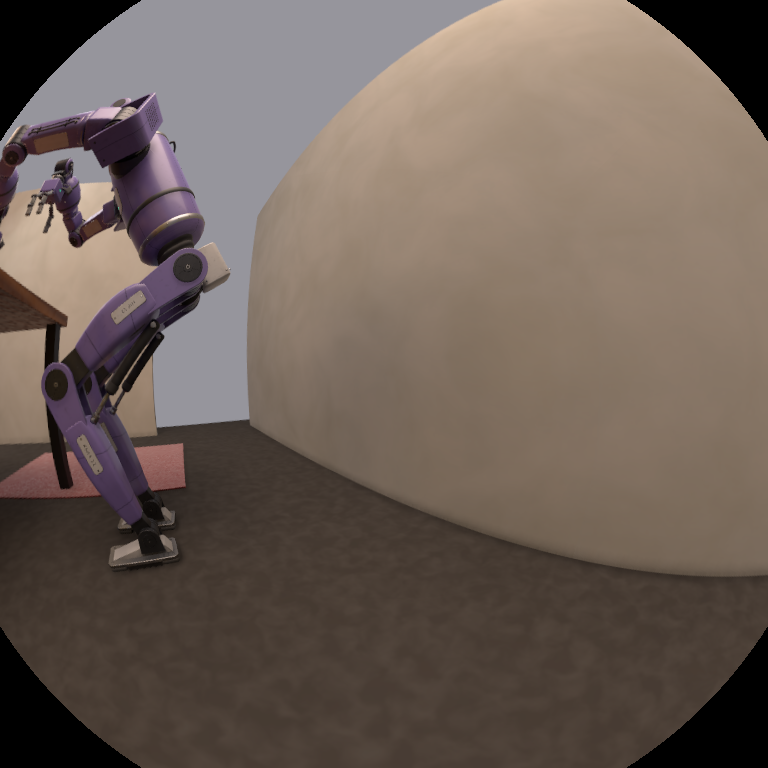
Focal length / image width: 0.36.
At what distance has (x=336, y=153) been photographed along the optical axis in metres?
1.14

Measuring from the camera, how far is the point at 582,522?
446mm

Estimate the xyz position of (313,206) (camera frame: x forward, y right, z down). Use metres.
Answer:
(1.318, -0.408, -1.027)

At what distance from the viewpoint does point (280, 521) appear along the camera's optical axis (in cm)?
73.8

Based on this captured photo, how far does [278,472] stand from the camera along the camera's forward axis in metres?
1.18

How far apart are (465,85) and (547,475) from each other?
128.7 cm

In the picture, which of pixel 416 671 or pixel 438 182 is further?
pixel 438 182

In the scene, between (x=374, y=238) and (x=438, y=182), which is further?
(x=374, y=238)

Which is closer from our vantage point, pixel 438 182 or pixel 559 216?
pixel 559 216

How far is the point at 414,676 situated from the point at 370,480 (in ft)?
2.56

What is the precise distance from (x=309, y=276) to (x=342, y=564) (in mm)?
1300

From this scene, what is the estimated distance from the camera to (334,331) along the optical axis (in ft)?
3.78

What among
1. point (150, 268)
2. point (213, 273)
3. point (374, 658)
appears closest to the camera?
point (374, 658)

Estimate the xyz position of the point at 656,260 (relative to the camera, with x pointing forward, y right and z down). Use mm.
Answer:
(306, 538, -244)

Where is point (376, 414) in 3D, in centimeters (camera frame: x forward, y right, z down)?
(96.4, -2.7, 10.8)

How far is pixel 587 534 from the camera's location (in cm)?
43.2

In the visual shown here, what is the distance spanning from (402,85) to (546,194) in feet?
3.43

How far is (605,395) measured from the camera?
42.6cm

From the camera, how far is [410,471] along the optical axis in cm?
85.0

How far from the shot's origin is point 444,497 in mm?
749

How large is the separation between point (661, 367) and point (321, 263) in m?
1.35

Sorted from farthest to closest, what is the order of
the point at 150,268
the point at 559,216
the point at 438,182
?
the point at 150,268 → the point at 438,182 → the point at 559,216

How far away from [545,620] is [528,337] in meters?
0.59
